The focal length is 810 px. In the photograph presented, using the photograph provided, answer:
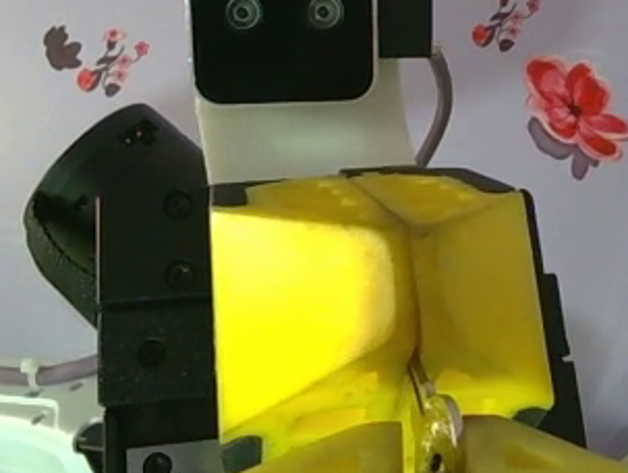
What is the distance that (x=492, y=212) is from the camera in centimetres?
11.4

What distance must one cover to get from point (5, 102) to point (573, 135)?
515 millimetres

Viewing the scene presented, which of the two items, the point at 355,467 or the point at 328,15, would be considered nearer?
the point at 355,467

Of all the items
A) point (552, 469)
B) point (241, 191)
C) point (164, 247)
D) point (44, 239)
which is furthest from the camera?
point (44, 239)

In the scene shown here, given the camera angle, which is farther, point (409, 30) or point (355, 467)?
point (409, 30)

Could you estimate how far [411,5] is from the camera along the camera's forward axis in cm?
18.4

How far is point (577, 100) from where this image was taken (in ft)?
2.344

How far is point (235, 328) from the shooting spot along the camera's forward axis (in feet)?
0.385

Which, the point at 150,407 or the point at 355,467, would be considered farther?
the point at 150,407

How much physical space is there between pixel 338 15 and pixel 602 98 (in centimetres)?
59.9

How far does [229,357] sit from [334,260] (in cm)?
2.3

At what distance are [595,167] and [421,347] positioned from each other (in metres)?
0.668

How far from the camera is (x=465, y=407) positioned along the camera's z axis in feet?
0.359

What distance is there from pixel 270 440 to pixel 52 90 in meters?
0.690

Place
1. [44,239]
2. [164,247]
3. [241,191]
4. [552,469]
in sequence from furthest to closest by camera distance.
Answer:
[44,239], [164,247], [241,191], [552,469]

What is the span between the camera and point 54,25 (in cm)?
74.3

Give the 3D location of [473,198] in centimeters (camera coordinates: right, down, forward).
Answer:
(2.5, -0.6, 12.4)

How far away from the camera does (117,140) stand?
25.4 cm

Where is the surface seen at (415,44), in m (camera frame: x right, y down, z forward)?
(0.024, -0.045, 0.187)

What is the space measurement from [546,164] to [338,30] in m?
0.580

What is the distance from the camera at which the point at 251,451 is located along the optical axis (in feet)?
0.395

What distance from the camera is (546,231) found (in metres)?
0.725

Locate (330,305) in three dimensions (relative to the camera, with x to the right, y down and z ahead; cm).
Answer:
(0.2, 0.9, 10.6)
